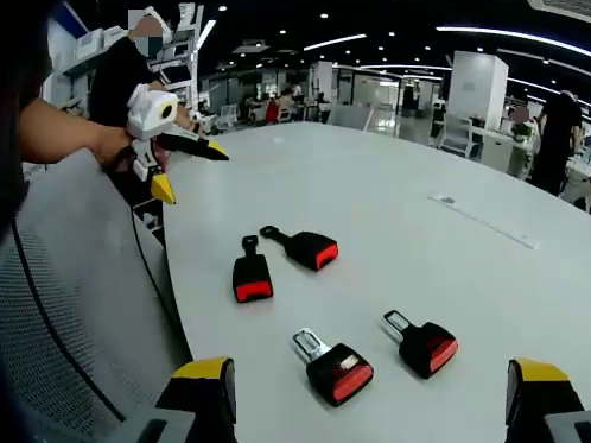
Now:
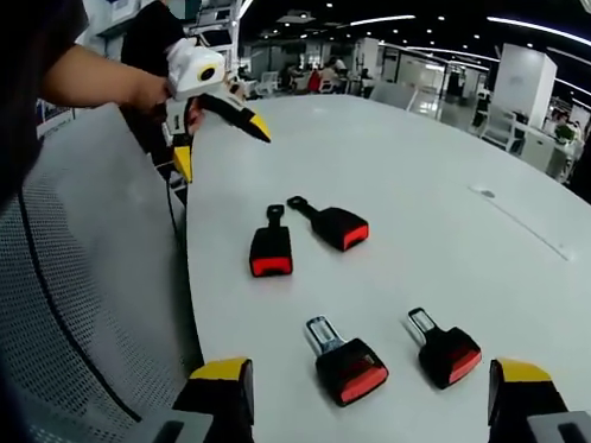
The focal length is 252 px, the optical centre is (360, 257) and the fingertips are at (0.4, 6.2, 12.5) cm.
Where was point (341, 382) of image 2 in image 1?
[332, 384]
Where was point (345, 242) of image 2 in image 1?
[318, 262]
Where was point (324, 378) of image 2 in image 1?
[315, 383]
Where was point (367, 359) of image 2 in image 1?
[352, 359]
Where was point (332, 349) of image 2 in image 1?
[319, 357]
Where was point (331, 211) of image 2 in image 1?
[302, 236]
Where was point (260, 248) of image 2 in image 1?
[241, 276]
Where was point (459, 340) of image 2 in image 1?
[434, 332]
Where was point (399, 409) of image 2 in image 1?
[389, 403]
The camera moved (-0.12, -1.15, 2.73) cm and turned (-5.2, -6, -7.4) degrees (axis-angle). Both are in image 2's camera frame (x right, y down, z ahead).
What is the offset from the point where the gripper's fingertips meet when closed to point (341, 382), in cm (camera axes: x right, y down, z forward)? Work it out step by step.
Match in image 1: (332, 384)
Lens distortion: large, but it mostly cancels out here
Corrected for the turn = (332, 384) rotated by (5.2, 6, 7.4) degrees = (345, 353)
Parallax in y = 353 − 382 = -29 px
Pixels from centre = 353 − 257 = 96 px
Depth = (focal length × move down − pixels from centre × move ahead) ÷ parallax = (252 × (-1.15) − 96 × 2.73) ÷ (-29) = (-289.8 − 262.08) ÷ (-29) = -551.88 ÷ (-29) = 19.0 cm
Right of the camera ≈ -1.5 cm
Down from the camera ≈ 10.3 cm
Offset = (right, down, depth) − fingertips = (-1.5, 10.3, 19.0) − (0.4, 6.2, 12.5) = (-1.9, 4.1, 6.5) cm
Between the fingers? no
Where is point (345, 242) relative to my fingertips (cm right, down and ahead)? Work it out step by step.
Match in image 1: (318, 262)
Lens distortion: small
Corrected for the turn = (318, 262) rotated by (5.2, 6, 7.4) degrees = (346, 235)
Parallax in y = 235 − 242 = -7 px, too small to triangulate
Depth ≈ 32.0 cm
Right of the camera = (x − centre x) × depth ÷ focal length = (345 − 360) × 32.0 ÷ 252 = -1.9 cm
Down from the camera = (y − centre y) × depth ÷ focal length = (242 − 257) × 32.0 ÷ 252 = -1.9 cm
Offset = (right, down, depth) − fingertips = (-1.9, -1.9, 32.0) − (0.4, 6.2, 12.5) = (-2.3, -8.1, 19.5) cm
Between the fingers? no
